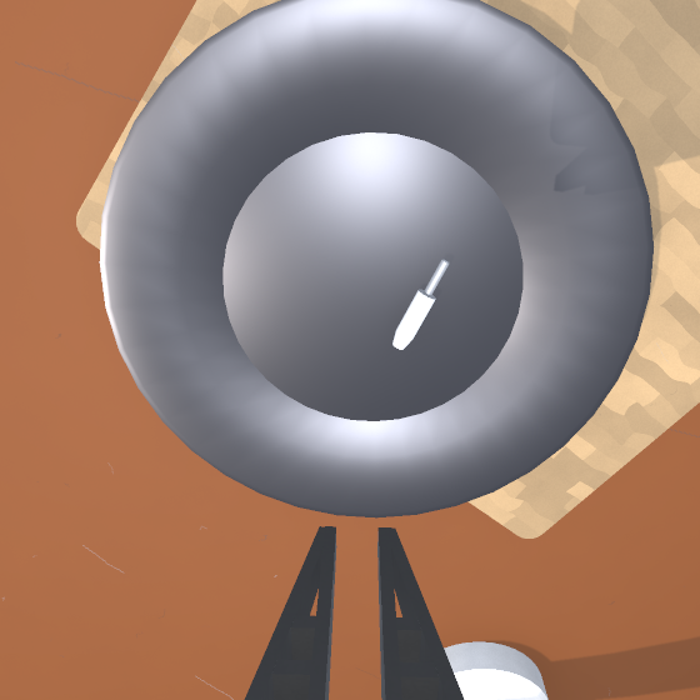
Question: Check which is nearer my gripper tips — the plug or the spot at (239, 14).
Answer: plug

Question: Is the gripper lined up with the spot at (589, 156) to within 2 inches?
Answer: No.

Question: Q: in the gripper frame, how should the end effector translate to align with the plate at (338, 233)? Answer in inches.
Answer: left 0.4; up 0.9

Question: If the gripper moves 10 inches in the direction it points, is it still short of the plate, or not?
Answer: No.

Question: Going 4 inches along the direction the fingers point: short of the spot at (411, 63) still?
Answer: Yes.

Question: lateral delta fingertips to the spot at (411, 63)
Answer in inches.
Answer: right 0.8

